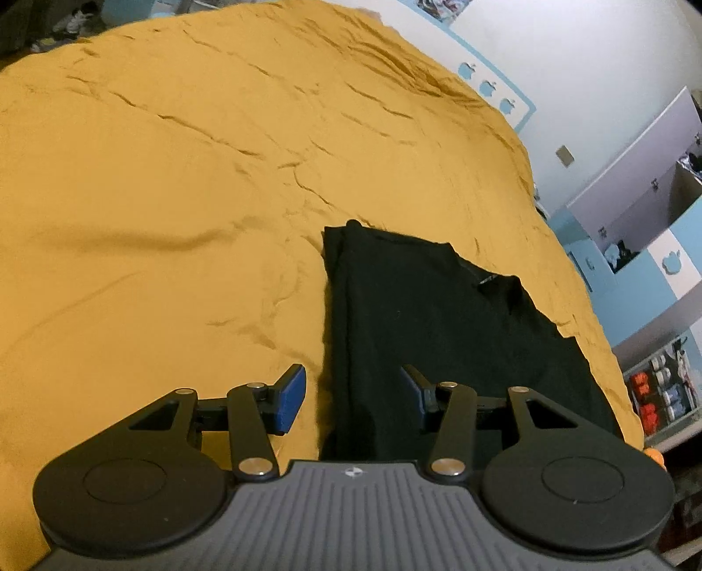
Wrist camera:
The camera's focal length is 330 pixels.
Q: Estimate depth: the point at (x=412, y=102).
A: about 1146 millimeters
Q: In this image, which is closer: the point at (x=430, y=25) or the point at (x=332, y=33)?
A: the point at (x=332, y=33)
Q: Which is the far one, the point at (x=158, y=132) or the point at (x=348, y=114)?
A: the point at (x=348, y=114)
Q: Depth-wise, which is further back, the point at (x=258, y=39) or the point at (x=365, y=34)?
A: the point at (x=365, y=34)
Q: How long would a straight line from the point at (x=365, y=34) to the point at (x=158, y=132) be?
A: about 1369 millimeters
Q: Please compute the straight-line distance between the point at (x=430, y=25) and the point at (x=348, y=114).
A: about 1443 millimeters
